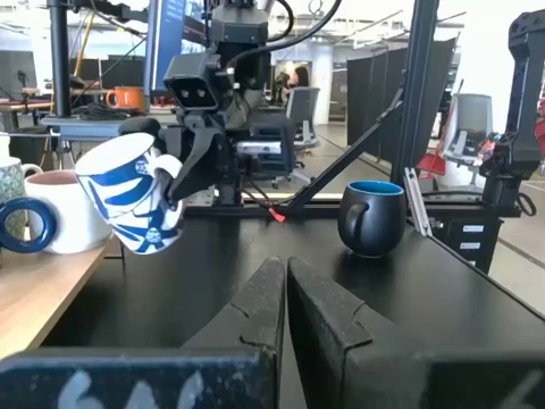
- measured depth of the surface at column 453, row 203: 77.3cm
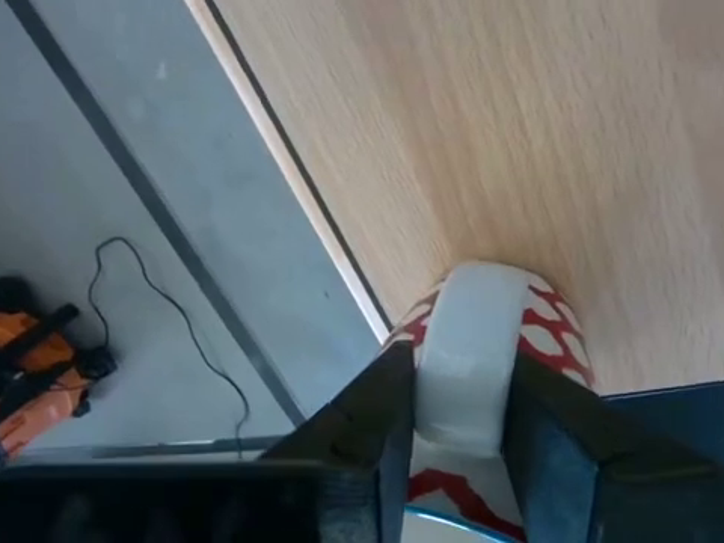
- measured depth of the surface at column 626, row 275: 16.1cm
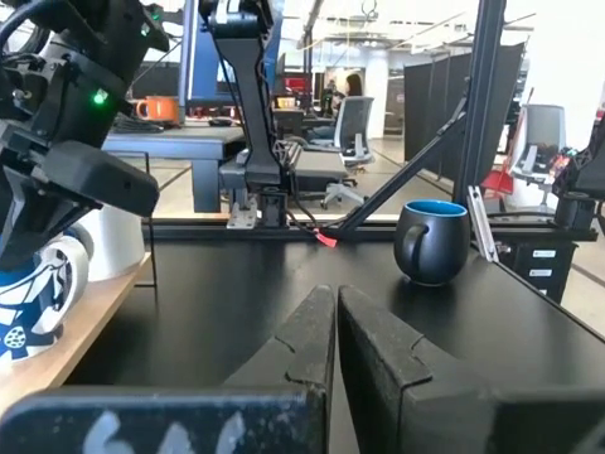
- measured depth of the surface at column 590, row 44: 357.7cm
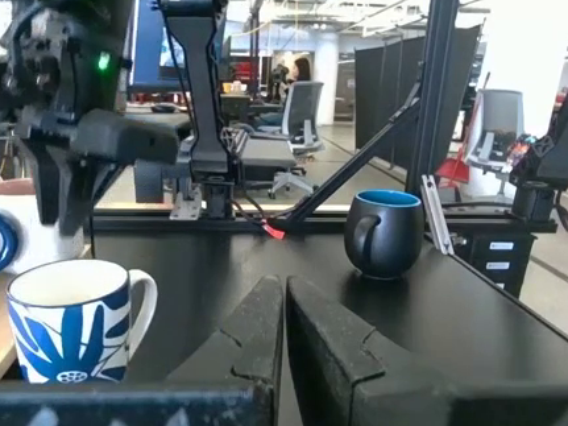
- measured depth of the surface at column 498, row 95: 392.9cm
